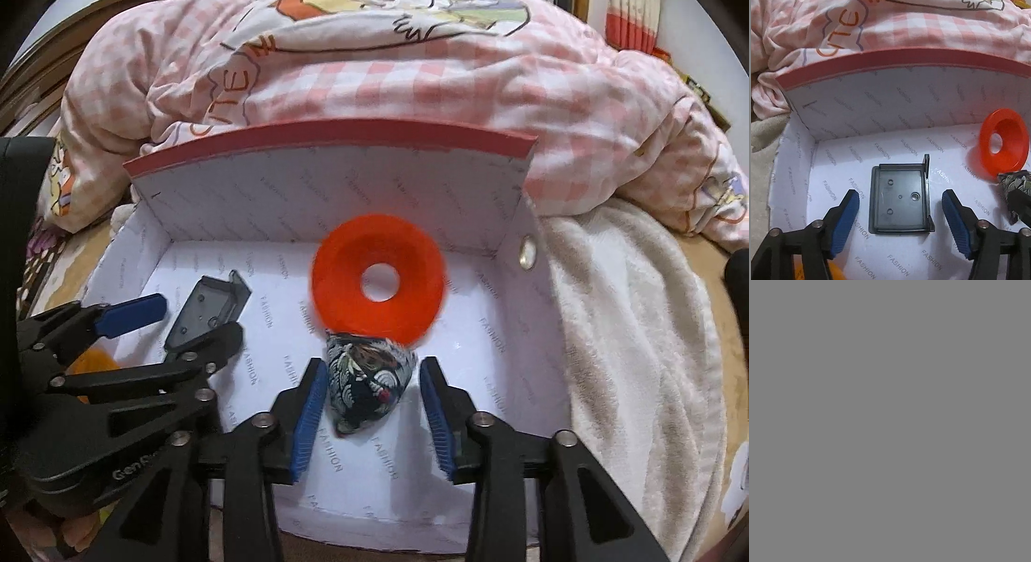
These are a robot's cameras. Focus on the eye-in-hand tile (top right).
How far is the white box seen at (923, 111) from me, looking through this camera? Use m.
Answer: approx. 0.150 meters
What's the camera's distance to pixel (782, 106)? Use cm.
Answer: approx. 16.7 centimeters
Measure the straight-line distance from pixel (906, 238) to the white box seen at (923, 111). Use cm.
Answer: approx. 11.5 centimeters
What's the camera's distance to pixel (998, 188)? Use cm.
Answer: approx. 12.3 centimeters
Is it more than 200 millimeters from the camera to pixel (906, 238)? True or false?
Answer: false
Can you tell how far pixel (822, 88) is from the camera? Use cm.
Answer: approx. 11.4 centimeters
